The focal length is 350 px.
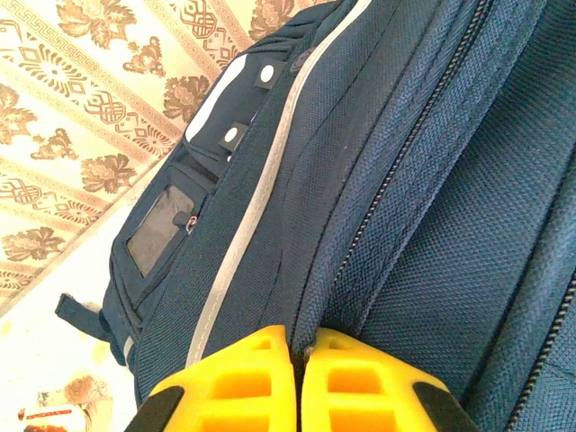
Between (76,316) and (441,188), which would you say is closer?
(441,188)

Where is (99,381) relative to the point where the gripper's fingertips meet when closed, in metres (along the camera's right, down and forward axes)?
(-0.212, 0.146, 0.287)

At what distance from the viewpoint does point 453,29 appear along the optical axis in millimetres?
81

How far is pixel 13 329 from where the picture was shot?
1.491 ft

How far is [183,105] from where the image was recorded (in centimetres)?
43.6

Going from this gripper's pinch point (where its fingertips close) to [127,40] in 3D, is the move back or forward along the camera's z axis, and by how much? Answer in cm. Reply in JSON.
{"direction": "forward", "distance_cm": 25.3}

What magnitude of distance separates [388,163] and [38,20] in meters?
0.36

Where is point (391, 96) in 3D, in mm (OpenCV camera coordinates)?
(24, -28, 82)

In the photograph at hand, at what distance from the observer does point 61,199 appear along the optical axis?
433mm

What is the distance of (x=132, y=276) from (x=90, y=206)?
198 millimetres

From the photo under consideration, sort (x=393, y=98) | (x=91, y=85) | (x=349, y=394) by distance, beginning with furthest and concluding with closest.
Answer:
(x=91, y=85) → (x=393, y=98) → (x=349, y=394)

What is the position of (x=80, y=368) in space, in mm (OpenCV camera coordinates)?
(-240, 173, 395)

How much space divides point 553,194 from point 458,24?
44 millimetres

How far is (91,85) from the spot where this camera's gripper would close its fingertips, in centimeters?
37.7

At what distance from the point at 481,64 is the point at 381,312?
6.3 cm

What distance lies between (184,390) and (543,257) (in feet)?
0.25

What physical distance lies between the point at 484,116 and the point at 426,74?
0.72 inches

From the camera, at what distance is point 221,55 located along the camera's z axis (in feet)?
1.36

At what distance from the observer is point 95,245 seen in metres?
0.45

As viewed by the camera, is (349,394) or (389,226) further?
(389,226)

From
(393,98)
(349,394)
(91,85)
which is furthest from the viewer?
(91,85)

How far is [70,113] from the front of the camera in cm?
36.7

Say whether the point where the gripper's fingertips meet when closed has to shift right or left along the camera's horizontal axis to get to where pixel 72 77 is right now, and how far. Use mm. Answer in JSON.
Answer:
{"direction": "left", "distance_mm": 218}

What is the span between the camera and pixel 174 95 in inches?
16.52

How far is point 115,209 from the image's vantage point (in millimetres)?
471

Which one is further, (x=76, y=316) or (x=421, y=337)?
(x=76, y=316)

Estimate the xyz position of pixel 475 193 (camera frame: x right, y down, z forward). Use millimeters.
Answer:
(43, -5, 81)
